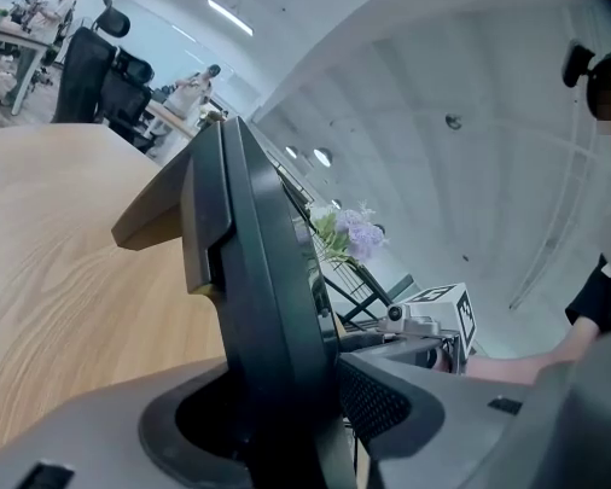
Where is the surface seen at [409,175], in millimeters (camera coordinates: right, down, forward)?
(2423, -1641, 3917)

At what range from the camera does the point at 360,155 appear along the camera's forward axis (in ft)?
14.694

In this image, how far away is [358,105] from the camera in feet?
10.713

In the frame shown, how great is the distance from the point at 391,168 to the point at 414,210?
1.397 meters

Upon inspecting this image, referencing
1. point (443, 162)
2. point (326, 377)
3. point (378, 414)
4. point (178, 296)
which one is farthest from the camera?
point (443, 162)

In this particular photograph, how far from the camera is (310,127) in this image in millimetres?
4642

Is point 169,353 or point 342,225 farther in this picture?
point 342,225

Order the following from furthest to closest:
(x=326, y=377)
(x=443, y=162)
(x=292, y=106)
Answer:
(x=292, y=106) → (x=443, y=162) → (x=326, y=377)

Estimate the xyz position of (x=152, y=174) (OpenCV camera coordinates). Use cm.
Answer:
(-44.0, -21.9, 42.6)

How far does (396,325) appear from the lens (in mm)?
184

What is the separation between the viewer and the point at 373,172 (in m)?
4.658

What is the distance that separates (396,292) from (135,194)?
6.998 meters

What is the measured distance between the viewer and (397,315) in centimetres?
18.9

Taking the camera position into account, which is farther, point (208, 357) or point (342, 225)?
point (342, 225)

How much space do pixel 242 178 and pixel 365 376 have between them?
0.401 ft

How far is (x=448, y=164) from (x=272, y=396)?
4.249 m

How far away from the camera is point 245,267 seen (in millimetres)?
84

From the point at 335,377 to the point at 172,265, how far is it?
0.304 metres

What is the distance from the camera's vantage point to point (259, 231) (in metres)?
0.089

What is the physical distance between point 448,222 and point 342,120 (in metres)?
3.532

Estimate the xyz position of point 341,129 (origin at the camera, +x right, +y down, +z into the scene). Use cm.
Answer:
(87.8, -280.1, 413.1)

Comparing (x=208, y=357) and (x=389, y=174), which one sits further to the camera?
(x=389, y=174)

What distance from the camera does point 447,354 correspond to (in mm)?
133
